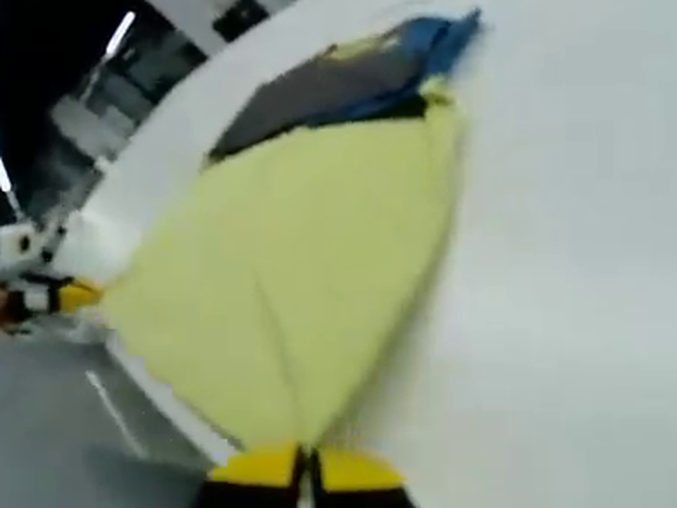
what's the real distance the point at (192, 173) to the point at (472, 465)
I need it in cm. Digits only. 50.3
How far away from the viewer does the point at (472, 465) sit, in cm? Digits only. 11.0
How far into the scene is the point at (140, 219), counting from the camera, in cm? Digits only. 53.1
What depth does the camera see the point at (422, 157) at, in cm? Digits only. 21.3
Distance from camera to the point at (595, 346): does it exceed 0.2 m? no
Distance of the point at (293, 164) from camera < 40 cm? yes
